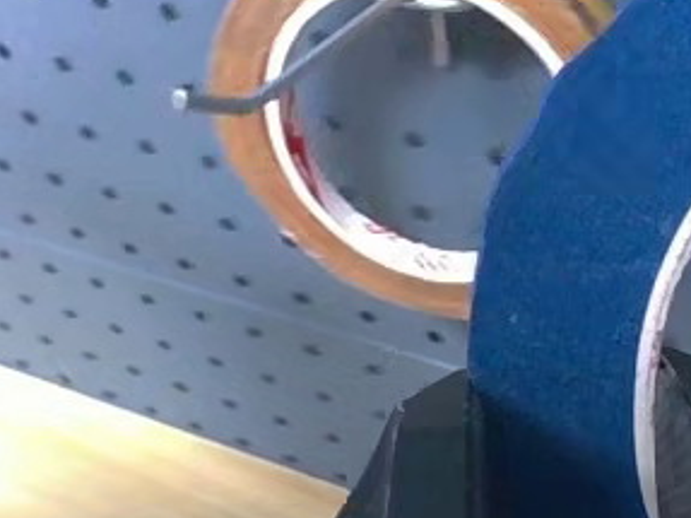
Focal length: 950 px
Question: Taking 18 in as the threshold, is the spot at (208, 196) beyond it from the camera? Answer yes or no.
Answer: No

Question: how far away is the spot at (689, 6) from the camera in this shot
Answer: 3.5 in

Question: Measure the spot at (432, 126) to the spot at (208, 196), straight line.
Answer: 4.1 in

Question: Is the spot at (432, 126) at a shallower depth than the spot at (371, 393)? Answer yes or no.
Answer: Yes

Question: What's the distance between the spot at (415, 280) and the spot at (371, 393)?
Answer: 4.2 in

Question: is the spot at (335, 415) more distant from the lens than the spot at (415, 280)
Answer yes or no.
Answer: Yes

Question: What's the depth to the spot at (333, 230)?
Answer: 10.8 in

